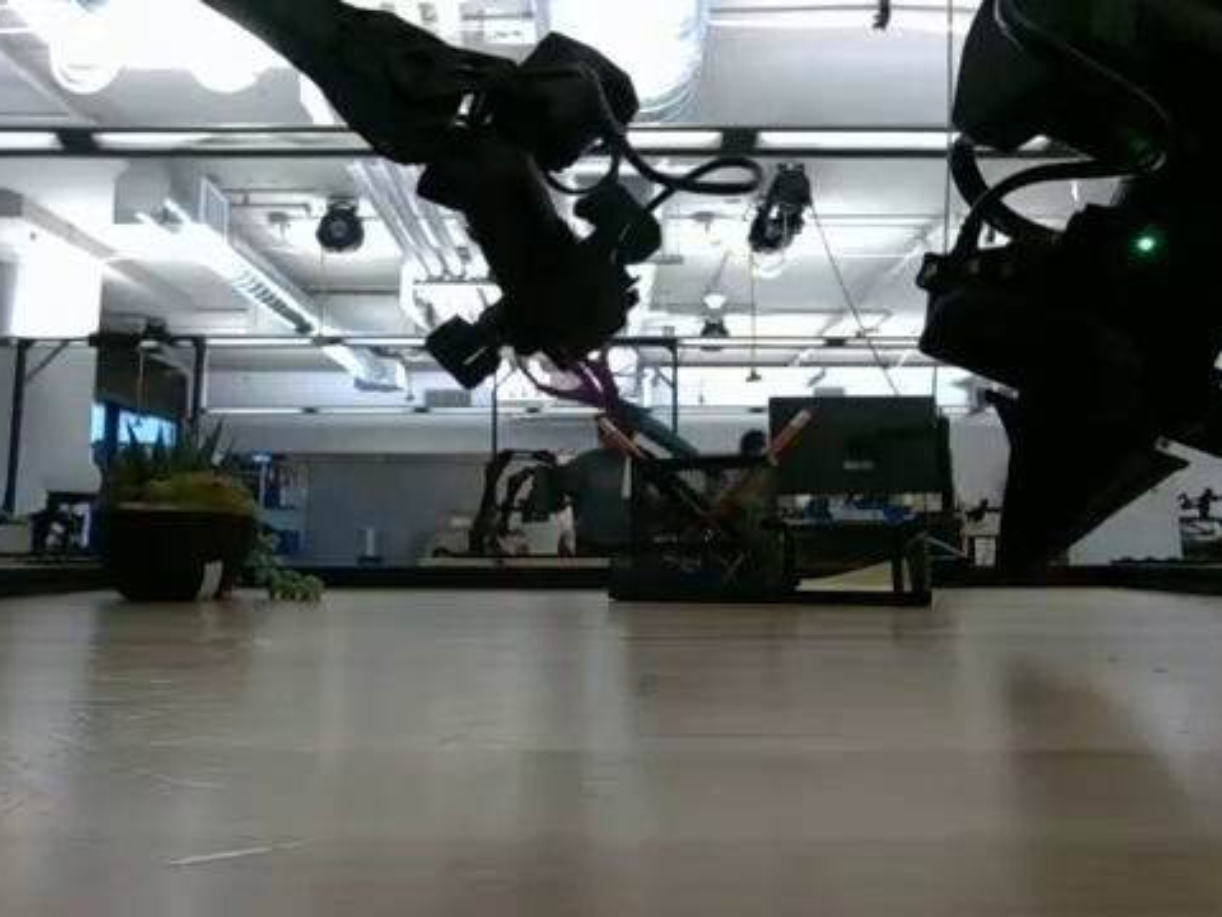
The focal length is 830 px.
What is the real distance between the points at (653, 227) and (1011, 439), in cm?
34.3
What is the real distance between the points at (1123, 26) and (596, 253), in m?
0.345
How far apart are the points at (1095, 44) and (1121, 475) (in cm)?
14.3
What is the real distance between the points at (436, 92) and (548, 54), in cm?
9.2
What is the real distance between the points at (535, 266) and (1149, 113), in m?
0.356
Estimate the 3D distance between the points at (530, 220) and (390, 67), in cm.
11.6
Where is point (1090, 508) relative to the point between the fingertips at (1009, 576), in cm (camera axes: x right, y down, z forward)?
1.3, -3.1, -3.5
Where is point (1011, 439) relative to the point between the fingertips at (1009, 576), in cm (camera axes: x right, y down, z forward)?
-0.8, -5.6, -1.8
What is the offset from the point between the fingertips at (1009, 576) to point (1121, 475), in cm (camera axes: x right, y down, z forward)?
1.7, -4.3, -4.7
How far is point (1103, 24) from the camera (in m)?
0.245
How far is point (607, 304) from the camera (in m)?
0.540
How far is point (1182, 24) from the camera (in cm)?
25.0
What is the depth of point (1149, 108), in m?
0.262
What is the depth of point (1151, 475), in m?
0.314
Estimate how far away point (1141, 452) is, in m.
0.288
